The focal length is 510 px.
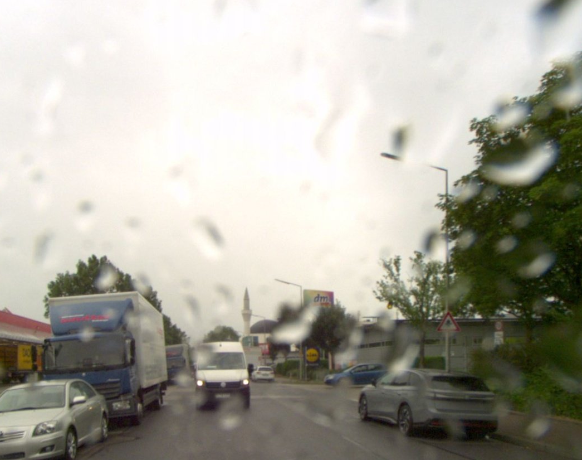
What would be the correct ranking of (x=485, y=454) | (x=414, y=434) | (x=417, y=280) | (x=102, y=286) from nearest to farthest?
1. (x=485, y=454)
2. (x=414, y=434)
3. (x=417, y=280)
4. (x=102, y=286)

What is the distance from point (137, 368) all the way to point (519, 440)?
9549 mm

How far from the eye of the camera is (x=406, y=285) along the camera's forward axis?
37668mm

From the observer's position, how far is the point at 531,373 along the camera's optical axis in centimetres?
1732

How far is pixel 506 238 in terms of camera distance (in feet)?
64.5

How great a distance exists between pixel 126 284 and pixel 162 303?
13.7ft

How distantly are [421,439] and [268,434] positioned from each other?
3.53 metres

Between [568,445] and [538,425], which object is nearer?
[568,445]

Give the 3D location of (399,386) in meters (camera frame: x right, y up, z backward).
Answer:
(2.61, -3.78, -12.28)

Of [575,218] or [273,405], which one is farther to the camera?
[273,405]

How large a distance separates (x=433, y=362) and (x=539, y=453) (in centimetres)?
2999

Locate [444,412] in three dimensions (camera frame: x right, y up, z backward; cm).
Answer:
(315, -373, -1036)

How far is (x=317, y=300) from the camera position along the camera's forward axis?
158ft

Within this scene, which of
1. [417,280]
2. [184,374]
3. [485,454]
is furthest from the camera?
[184,374]

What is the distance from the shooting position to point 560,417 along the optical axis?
12.8 meters

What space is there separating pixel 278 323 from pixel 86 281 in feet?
105

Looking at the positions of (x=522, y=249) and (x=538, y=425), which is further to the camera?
(x=522, y=249)

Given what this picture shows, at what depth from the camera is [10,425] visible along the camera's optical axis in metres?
6.98

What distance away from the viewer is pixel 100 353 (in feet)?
43.7

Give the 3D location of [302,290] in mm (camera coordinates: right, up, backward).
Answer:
(794, -5294, -45596)

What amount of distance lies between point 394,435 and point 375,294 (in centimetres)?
2546

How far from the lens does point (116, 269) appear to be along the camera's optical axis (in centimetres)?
4133

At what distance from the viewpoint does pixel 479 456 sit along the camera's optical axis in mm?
9476
